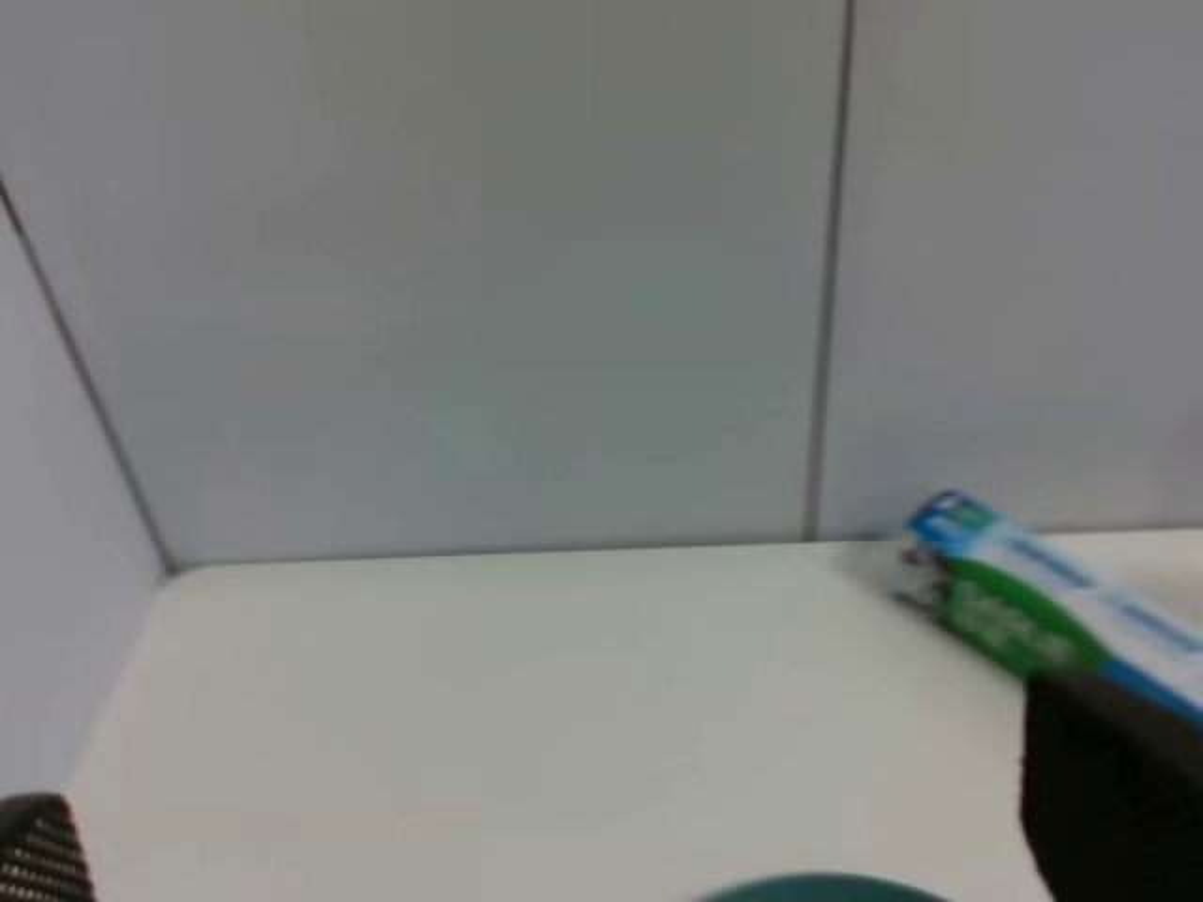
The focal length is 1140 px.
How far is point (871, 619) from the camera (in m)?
0.641
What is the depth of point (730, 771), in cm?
56.8
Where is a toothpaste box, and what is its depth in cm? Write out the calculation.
Position in the image: (1053, 609)
Edge pixels: (1024, 676), (1087, 571)
Span in the image = sqrt((1087 - 1024)**2 + (676 - 571)**2) = 122 px
Physical span ~ 6.4 cm
Distance = focal length * physical span / span in the image = 1140 * 6.4 / 122 = 59.8 cm
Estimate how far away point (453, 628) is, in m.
0.655
